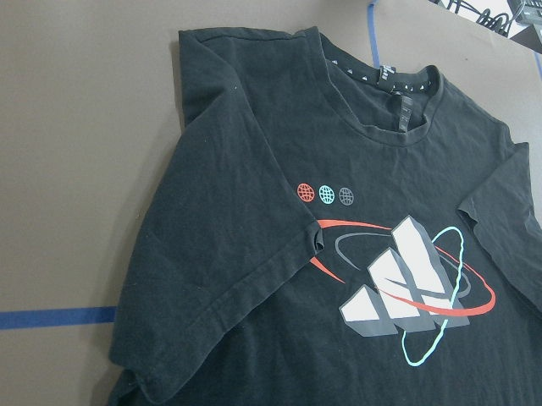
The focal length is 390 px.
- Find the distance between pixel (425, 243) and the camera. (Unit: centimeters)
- 41 cm
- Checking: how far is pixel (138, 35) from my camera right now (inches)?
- 12 in
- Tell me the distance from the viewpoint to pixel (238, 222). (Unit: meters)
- 0.31 m
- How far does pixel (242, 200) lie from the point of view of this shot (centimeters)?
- 32 cm
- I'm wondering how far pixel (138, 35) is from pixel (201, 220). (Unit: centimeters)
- 16 cm
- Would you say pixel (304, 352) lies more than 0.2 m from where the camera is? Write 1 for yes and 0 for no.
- 1
